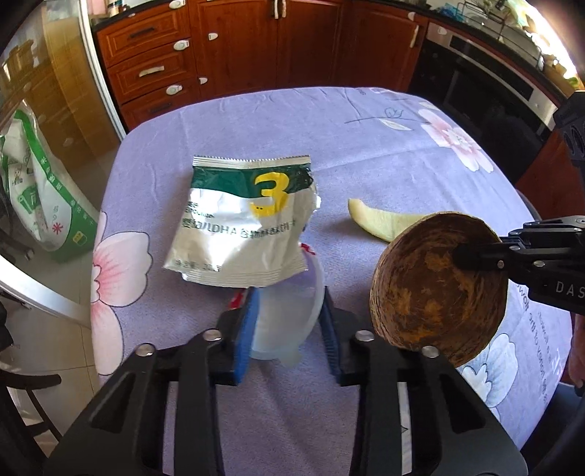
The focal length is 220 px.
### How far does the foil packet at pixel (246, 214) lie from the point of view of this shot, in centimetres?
roughly 15.4 cm

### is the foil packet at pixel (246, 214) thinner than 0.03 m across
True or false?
false

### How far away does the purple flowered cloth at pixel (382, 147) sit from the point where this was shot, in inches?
roughly 9.1 in

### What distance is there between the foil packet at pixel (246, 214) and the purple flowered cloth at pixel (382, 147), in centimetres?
roughly 18.2 cm

